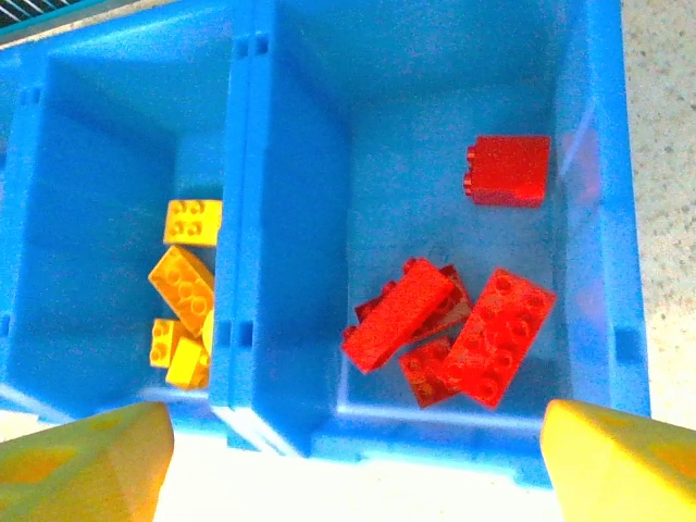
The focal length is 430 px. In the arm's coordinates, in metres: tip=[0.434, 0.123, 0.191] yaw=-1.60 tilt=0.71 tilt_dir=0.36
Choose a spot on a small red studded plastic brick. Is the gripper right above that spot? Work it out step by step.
Small red studded plastic brick: at (421, 363)
Where the gripper would land: (441, 376)
Gap right in the picture ≈ -0.011 m
Gap up in the picture ≈ 0.007 m
Picture right, in the arm's axes = (cos(yaw), sin(yaw)) = (cos(-1.60), sin(-1.60)) = (-0.029, -1.000)
Picture up, in the arm's axes = (-sin(yaw), cos(yaw)) = (1.000, -0.029)
Move = gap right × picture right + gap up × picture up = -0.011 × (-0.029, -1.000) + 0.007 × (1.000, -0.029) = (0.007, 0.011) m
Target = tip + move = (0.434, 0.123) + (0.007, 0.011) = (0.441, 0.134) m
Length of the move = √(0.007² + 0.011²) = 0.013 m
Lined up (within 0.02 m)? 0.013 < 0.02, so yes
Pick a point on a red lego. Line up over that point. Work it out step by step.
Red lego: at (508, 165)
Where the gripper would land: (441, 376)
Gap right in the picture ≈ 0.043 m
Gap up in the picture ≈ 0.112 m
Picture right, in the arm's axes = (cos(yaw), sin(yaw)) = (cos(-1.60), sin(-1.60)) = (-0.029, -1.000)
Picture up, in the arm's axes = (-sin(yaw), cos(yaw)) = (1.000, -0.029)
Move = gap right × picture right + gap up × picture up = 0.043 × (-0.029, -1.000) + 0.112 × (1.000, -0.029) = (0.111, -0.046) m
Target = tip + move = (0.434, 0.123) + (0.111, -0.046) = (0.545, 0.077) m
Length of the move = √(0.111² + (-0.046)²) = 0.120 m
Lined up before moving (within 0.02 m)? 0.120 ≥ 0.02, so no
